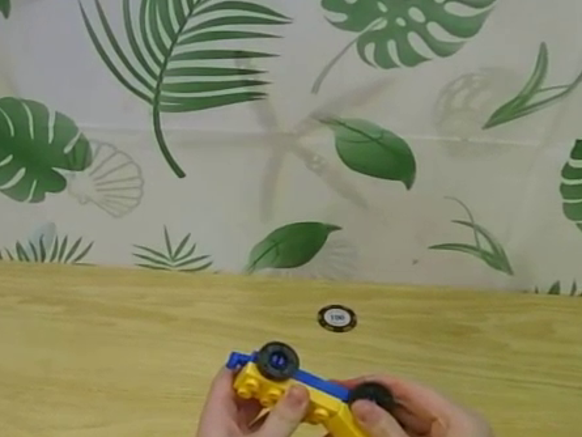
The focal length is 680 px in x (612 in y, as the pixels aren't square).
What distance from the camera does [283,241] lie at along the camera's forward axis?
0.74 m

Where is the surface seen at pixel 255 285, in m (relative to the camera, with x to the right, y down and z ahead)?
(-0.041, 0.082, 0.753)

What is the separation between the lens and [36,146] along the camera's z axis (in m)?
0.66

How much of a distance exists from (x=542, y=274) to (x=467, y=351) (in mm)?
129

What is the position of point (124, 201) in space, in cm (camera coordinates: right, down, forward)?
(-17.9, -2.1, 71.0)

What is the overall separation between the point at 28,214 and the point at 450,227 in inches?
17.84

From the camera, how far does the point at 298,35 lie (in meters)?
0.58

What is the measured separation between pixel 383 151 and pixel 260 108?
12.5cm

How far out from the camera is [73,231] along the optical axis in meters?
0.74

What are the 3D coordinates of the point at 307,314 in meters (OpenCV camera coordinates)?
(0.015, 0.111, 0.722)

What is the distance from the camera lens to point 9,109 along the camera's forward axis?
628 mm

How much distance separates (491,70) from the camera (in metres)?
0.60

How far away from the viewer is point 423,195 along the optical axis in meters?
0.70

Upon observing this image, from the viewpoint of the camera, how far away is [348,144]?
2.158 ft

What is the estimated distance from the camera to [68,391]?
0.62 m

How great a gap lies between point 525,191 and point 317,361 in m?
0.27
